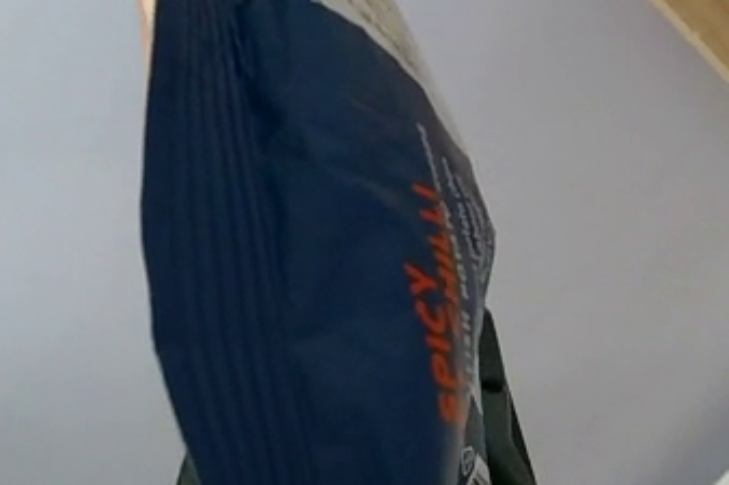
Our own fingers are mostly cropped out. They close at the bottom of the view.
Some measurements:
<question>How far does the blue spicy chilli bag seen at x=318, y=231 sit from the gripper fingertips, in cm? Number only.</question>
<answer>7.6</answer>
